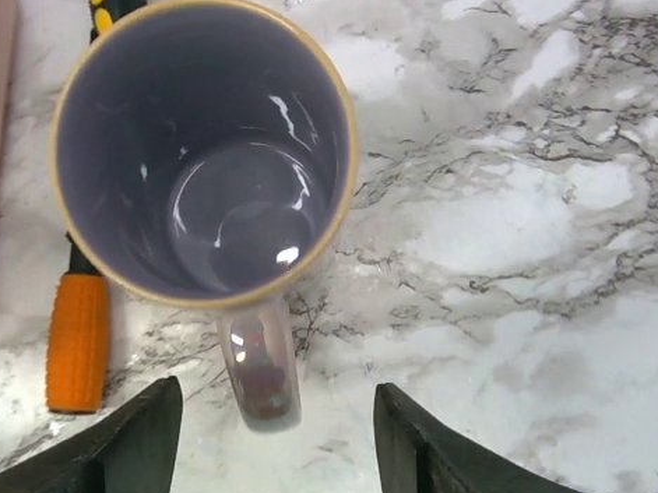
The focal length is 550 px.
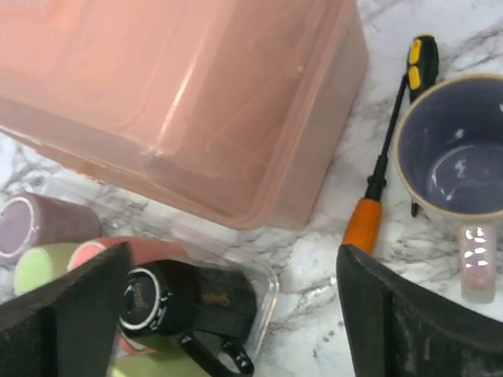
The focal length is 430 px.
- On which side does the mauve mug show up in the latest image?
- Right
